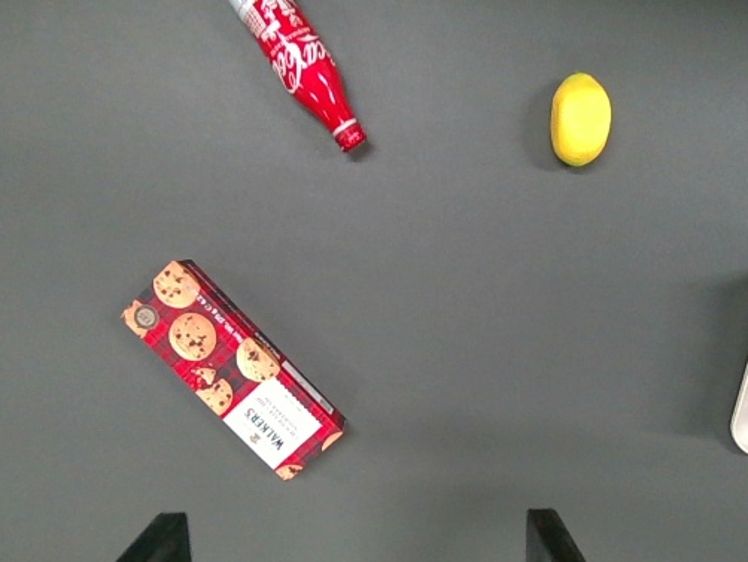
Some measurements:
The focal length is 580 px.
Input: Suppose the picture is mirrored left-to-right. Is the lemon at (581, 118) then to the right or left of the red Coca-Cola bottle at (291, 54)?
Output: left
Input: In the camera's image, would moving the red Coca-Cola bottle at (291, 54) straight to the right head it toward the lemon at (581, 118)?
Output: yes
